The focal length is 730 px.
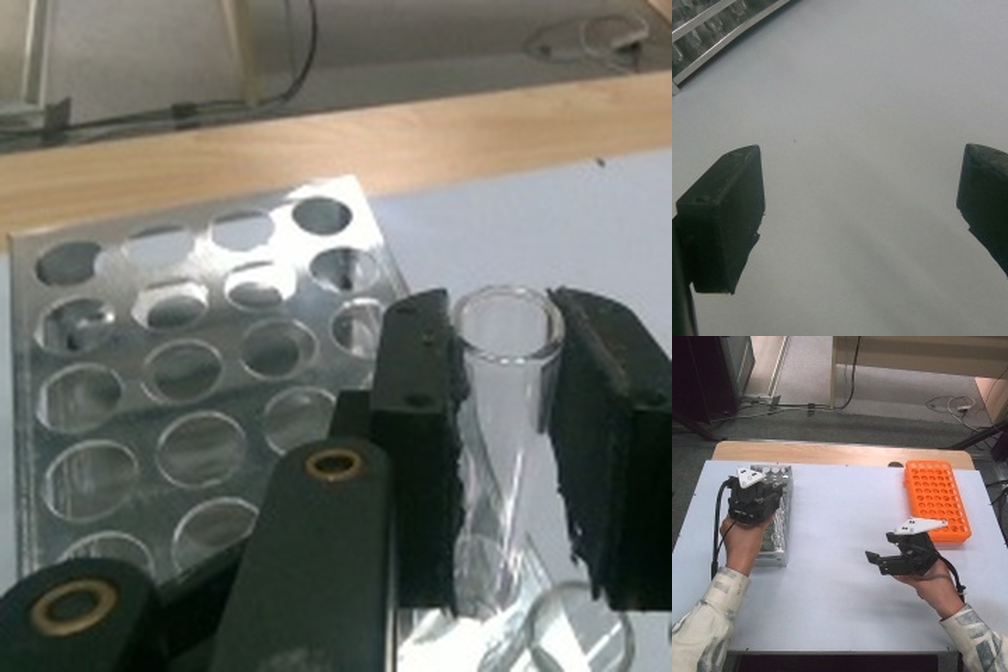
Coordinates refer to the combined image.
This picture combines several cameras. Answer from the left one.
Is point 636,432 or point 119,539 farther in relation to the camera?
point 119,539

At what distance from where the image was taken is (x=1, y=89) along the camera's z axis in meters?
1.655

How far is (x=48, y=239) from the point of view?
0.216m

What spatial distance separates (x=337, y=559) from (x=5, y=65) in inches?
75.16

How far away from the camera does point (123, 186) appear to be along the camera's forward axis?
379 mm

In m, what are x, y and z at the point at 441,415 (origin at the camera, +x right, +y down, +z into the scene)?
(0.012, 0.009, 0.080)

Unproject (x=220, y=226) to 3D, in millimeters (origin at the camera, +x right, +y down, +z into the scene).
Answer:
(-33, -32, 217)

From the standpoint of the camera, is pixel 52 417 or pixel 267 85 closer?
pixel 52 417

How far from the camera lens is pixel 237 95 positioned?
1.632m

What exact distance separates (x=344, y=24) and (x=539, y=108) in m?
1.527

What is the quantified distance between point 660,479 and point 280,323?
0.415 feet

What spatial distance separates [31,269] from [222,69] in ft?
5.289

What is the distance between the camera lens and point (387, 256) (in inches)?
8.21

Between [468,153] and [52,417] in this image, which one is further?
[468,153]

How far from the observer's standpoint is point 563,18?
6.056 ft

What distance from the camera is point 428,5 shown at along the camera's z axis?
6.179ft

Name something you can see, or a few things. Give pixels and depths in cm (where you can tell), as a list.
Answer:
- clear glass test tube (499, 394)
- shiny metal rack (203, 394): 17.8 cm

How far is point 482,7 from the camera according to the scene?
1.877 meters
